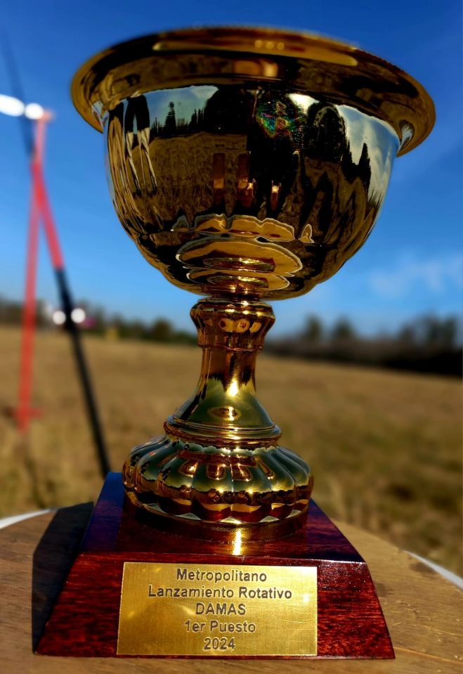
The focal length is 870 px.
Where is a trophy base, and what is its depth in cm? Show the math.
Pixel: (168, 552)
Endpoints: (64, 585), (376, 599)
Apparent span = √((376 - 64)² + (599 - 585)²) = 312 px
Actual span ≈ 11.8 cm
Depth = focal length · actual span / apparent span = 870 · 11.8 / 312 = 32.9 cm
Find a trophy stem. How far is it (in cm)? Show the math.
Pixel: (222, 441)
Endpoints: (216, 534), (230, 300)
Apparent span = √((230 - 216)² + (534 - 300)²) = 234 px
Actual span ≈ 9.9 cm
Depth = focal length · actual span / apparent span = 870 · 9.9 / 234 = 36.8 cm
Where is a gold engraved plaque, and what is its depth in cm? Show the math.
Pixel: (217, 611)
Endpoints: (120, 609), (315, 611)
Apparent span = √((315 - 120)² + (611 - 609)²) = 195 px
Actual span ≈ 7.3 cm
Depth = focal length · actual span / apparent span = 870 · 7.3 / 195 = 32.6 cm
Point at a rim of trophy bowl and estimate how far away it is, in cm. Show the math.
Pixel: (254, 65)
Endpoints: (86, 62), (426, 91)
Apparent span = √((426 - 86)² + (91 - 62)²) = 341 px
Actual span ≈ 12.5 cm
Depth = focal length · actual span / apparent span = 870 · 12.5 / 341 = 31.9 cm
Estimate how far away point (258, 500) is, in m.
0.352
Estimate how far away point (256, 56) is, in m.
0.312
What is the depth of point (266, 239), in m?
0.347
